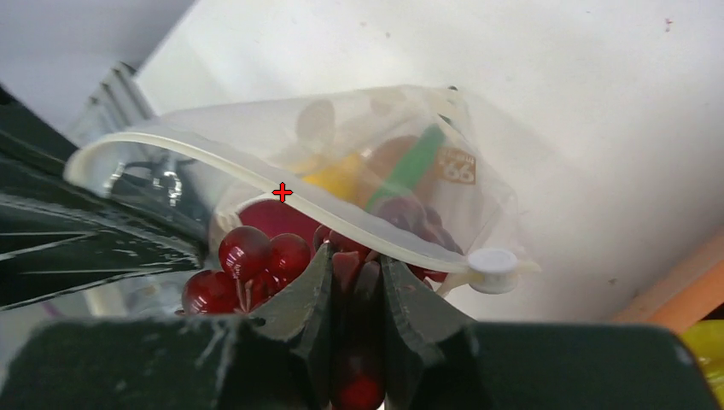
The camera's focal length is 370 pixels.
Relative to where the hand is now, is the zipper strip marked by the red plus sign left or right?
left
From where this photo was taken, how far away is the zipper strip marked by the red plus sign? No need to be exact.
about 12 centimeters
